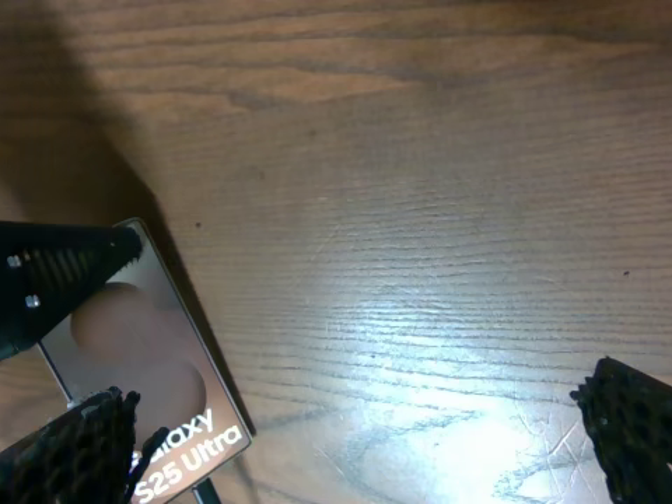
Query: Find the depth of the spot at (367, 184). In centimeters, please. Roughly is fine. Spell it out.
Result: Twenty-four centimetres.
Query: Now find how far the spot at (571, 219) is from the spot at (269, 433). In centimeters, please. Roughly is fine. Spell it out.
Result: Twenty-two centimetres.
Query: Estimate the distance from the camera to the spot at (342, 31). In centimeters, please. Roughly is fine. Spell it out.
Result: Twenty-three centimetres.
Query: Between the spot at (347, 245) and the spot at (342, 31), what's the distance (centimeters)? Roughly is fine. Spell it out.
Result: Eleven centimetres.
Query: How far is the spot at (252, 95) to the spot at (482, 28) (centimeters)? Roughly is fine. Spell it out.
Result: Twelve centimetres.
